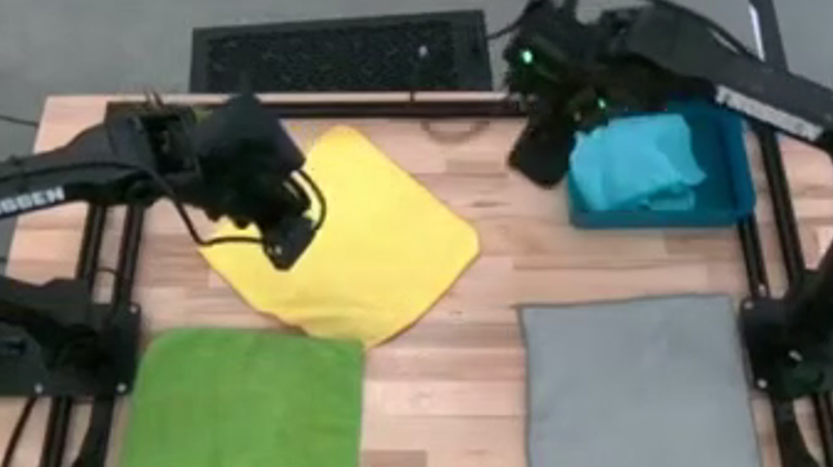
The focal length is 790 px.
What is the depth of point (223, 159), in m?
0.749
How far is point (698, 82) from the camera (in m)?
0.669
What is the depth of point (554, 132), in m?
0.833
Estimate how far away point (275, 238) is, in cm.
82.4
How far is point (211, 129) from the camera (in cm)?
73.2
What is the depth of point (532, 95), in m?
0.806
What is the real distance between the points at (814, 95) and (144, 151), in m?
0.581
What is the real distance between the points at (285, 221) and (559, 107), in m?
0.309
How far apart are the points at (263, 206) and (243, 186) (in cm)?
4.0
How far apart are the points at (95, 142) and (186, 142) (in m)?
0.079
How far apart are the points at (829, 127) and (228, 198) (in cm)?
55.9
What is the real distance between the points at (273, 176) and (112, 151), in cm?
17.2
